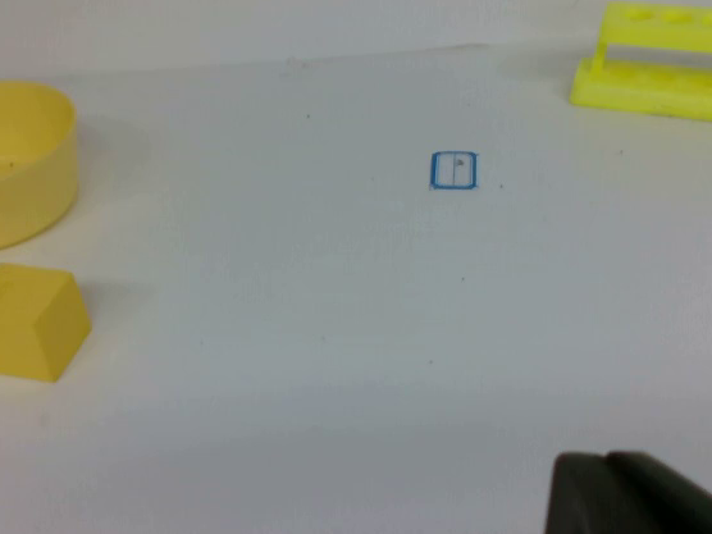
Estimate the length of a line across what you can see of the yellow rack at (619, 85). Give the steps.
Physical size ≈ 6.8 cm
Edges: (641, 111), (648, 5)
Size in pixels = sqrt((648 - 641)^2 + (111 - 5)^2) = 106 px
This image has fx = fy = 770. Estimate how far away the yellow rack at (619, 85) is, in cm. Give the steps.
Distance from the camera = focal length * physical size / size in pixels = 770 * 6.8 / 106 = 49.4 cm
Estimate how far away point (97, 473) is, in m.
0.322
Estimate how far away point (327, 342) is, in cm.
37.0
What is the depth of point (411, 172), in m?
0.474
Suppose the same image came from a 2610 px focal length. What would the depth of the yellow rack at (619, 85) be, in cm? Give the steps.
Distance from the camera = focal length * physical size / size in pixels = 2610 * 6.8 / 106 = 167.4 cm
